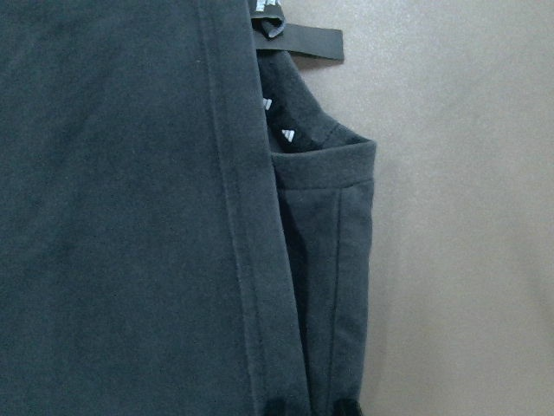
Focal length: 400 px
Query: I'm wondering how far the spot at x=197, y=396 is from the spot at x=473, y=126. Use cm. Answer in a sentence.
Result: I'd say 16.0 cm.
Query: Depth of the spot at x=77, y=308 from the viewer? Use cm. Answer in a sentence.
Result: The depth is 15.9 cm.
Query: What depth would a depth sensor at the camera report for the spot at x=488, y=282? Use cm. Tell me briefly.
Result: About 16.2 cm.
